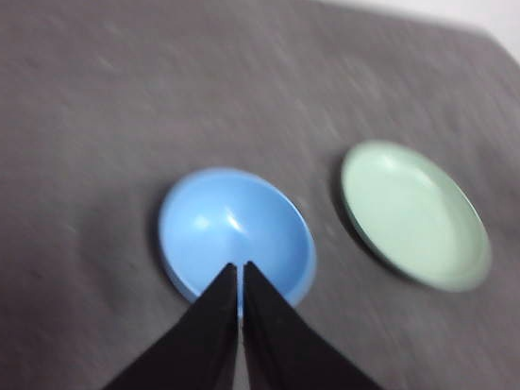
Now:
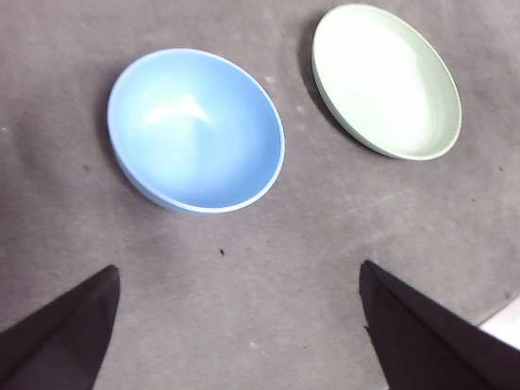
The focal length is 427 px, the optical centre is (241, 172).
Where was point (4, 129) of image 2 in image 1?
[71, 229]
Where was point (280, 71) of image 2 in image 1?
[312, 196]
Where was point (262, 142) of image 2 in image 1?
[293, 256]
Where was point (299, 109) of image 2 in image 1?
[329, 231]
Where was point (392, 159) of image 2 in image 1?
[419, 285]
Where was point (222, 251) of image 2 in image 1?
hidden
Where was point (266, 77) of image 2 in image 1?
[300, 201]
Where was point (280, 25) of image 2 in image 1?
[314, 158]
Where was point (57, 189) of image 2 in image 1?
[109, 284]
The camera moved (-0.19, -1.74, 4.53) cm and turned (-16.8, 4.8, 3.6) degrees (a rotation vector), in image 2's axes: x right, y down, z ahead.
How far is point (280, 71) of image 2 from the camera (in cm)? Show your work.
In image 1: (312, 196)
Lens distortion: small
With the camera's turn undone = (312, 196) rotated by (16.8, -4.8, -3.6) degrees = (274, 66)
Parallax in x = 274 − 280 = -6 px, too small to triangulate
Depth ≈ 45.0 cm
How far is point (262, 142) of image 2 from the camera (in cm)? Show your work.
In image 1: (293, 256)
Lens distortion: small
With the camera's turn undone = (293, 256) rotated by (16.8, -4.8, -3.6) degrees = (257, 127)
Parallax in y = 127 − 142 = -15 px
Pixels from centre = 127 − 172 = -45 px
Depth = (focal length × move down − pixels from centre × move ahead) ÷ parallax = (427 × (-1.74) − (-45) × 4.53) ÷ (-15) = (-742.98 − (-203.85)) ÷ (-15) = -539.13 ÷ (-15) = 35.9 cm
